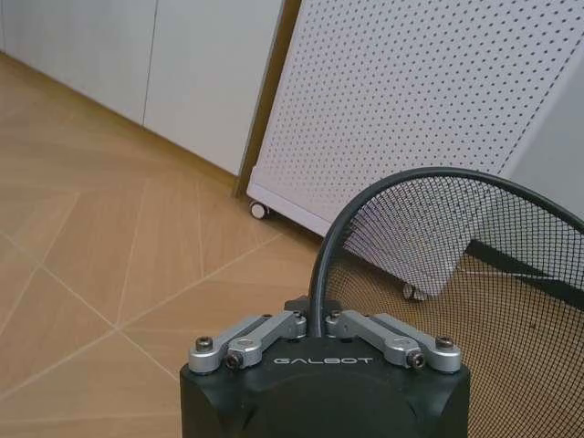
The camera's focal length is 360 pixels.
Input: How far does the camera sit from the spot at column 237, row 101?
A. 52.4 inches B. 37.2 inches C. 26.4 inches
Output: B
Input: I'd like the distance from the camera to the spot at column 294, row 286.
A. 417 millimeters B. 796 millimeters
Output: B
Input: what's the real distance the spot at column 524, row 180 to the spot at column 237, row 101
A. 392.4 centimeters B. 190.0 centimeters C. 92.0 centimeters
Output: C
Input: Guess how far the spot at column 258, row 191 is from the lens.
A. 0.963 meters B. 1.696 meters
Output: A
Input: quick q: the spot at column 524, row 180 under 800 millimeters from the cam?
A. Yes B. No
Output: B
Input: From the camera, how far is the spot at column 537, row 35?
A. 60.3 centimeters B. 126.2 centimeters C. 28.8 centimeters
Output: A
